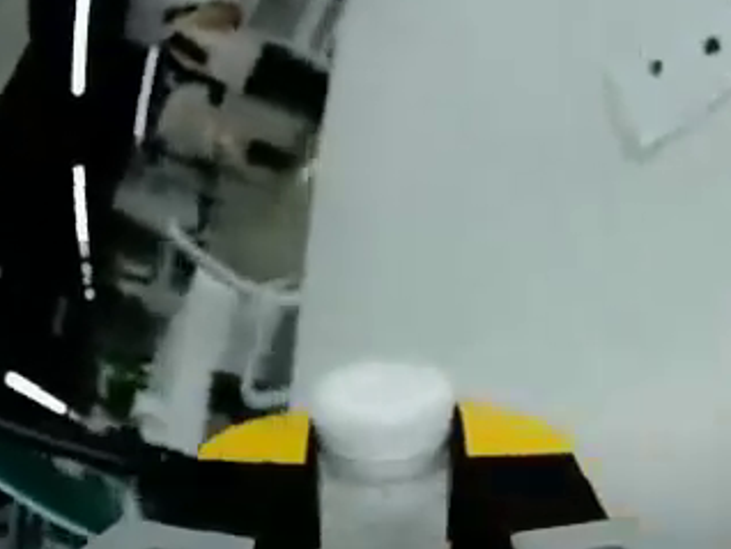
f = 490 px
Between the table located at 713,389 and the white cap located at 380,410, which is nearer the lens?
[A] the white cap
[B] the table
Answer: A
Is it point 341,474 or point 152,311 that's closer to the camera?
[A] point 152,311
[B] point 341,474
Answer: B
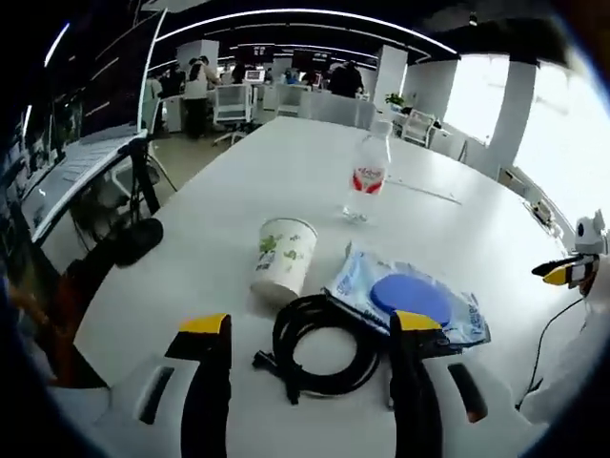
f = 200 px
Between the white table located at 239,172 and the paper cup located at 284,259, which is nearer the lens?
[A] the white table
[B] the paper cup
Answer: B
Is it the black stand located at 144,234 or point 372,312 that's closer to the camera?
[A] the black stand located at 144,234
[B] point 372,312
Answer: B
